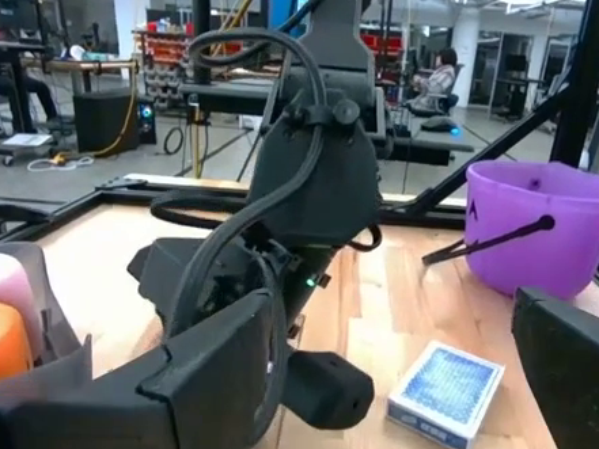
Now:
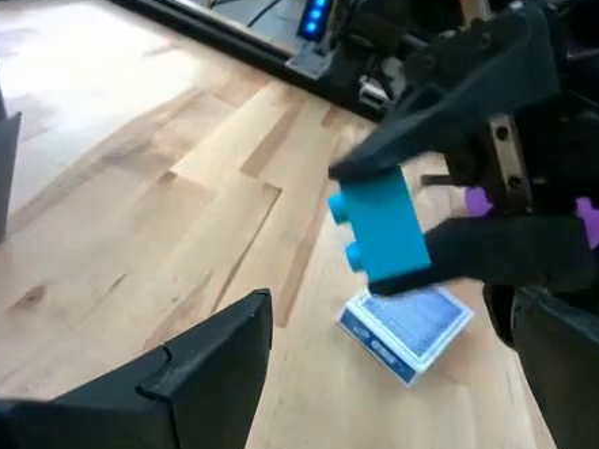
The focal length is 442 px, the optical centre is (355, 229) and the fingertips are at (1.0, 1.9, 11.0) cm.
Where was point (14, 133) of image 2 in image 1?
[88, 353]
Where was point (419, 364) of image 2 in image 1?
[467, 431]
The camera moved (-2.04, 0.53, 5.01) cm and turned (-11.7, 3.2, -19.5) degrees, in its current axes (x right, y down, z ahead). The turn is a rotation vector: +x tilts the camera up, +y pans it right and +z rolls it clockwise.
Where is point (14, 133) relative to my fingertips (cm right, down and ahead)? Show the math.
Same point in image 1: (88, 353)
Lens distortion: small
With the camera's turn undone = (88, 353) rotated by (11.7, -3.2, 19.5) degrees = (46, 163)
Disparity in x = 46 - 14 = 32 px
Pixels from centre = 46 - 355 = -309 px
Depth = (focal length · move right - pixels from centre · move ahead) / disparity = (442 · (-2.04) - (-309) · 5.01) / 32 = (-901.68 - (-1548.09)) / 32 = 646.41 / 32 = 20.2 cm
Right of the camera ≈ -15.9 cm
Down from the camera ≈ -4.5 cm
Offset = (right, down, depth) - fingertips = (-15.9, -4.5, 20.2) - (1.0, 1.9, 11.0) = (-16.9, -6.4, 9.2) cm
Between the fingers? no
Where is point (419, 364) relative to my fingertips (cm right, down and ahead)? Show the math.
Same point in image 1: (467, 431)
Lens distortion: small
With the camera's turn undone = (467, 431) rotated by (11.7, -3.2, 19.5) degrees = (381, 349)
Disparity in x = 381 - 419 = -38 px
Pixels from centre = 381 - 355 = 26 px
Depth = (focal length · move right - pixels from centre · move ahead) / disparity = (442 · (-2.04) - 26 · 5.01) / (-38) = (-901.68 - 130.26) / (-38) = -1031.94 / (-38) = 27.2 cm
Right of the camera = (x - centre x) · depth / focal length = (419 - 355) · 27.2 / 442 = 3.9 cm
Down from the camera = (y - centre y) · depth / focal length = (364 - 229) · 27.2 / 442 = 8.3 cm
Offset = (right, down, depth) - fingertips = (3.9, 8.3, 27.2) - (1.0, 1.9, 11.0) = (2.9, 6.4, 16.2) cm
Between the fingers? no
